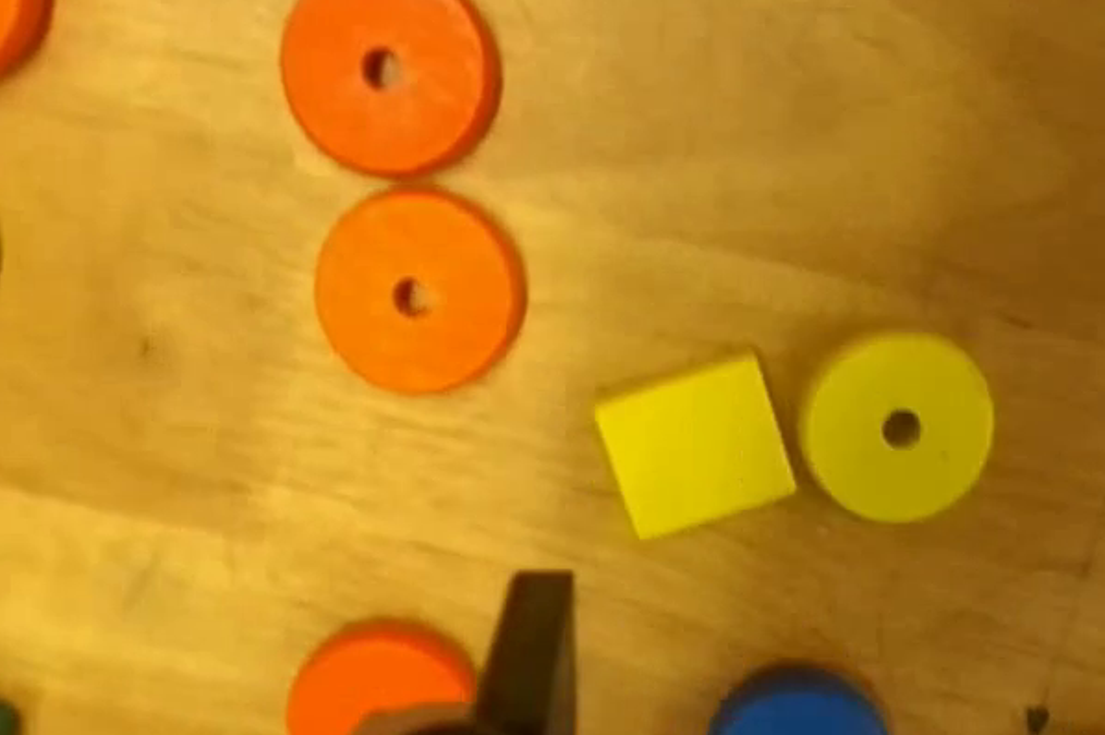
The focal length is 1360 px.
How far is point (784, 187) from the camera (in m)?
0.25
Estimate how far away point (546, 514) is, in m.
0.27
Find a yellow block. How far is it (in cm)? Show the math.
Location: (688, 429)
Edge pixels: (614, 473), (776, 421)
Apparent size = √((776 − 614)² + (473 − 421)²) = 170 px
Physical size ≈ 3.2 cm
Distance = focal length × physical size ÷ apparent size = 1360 × 3.2 ÷ 170 = 25.6 cm
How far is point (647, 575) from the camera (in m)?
0.27
